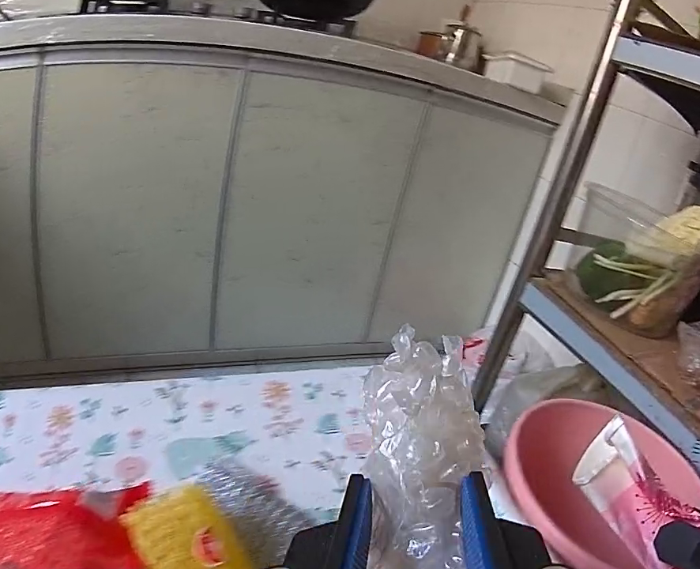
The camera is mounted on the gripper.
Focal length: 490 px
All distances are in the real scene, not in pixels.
* **est. distance the point at (250, 65) to the point at (478, 65):** 69 cm
* **nearer item, the point at (305, 495) vs the point at (235, 91):** The point at (305, 495)
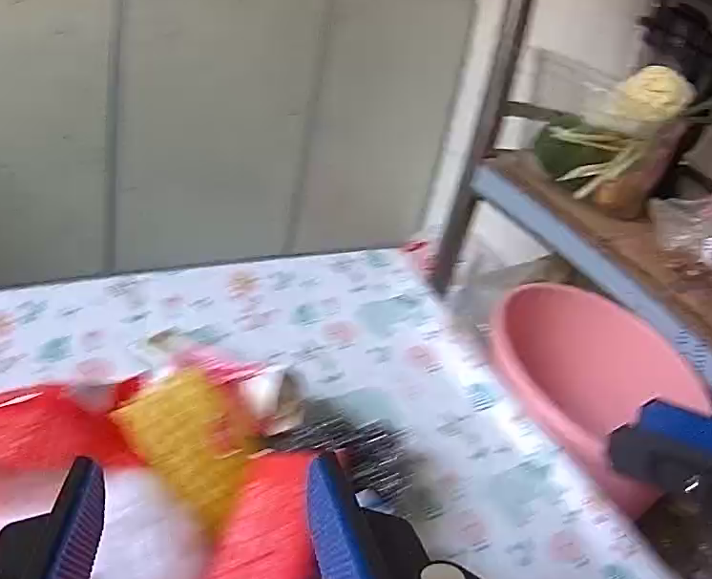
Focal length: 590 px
* **est. distance the point at (73, 290) to the point at (596, 375):** 48 cm
* **nearer item, the point at (146, 306) vs the point at (591, 47):** The point at (146, 306)
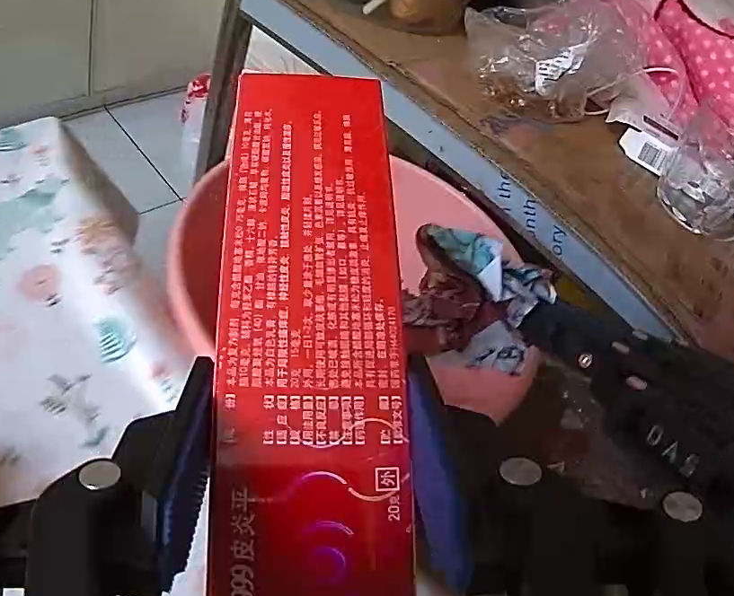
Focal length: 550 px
* **est. distance the point at (106, 521) to the point at (452, 342):** 15 cm
* **nearer item, the point at (106, 521) vs the point at (337, 136):** The point at (106, 521)
